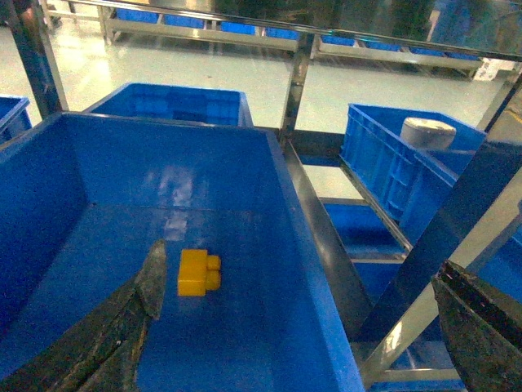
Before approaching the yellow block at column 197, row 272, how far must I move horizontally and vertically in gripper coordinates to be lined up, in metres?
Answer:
0.103m to the left, 0.240m down.
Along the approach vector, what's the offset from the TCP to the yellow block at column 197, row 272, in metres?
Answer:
0.265m.
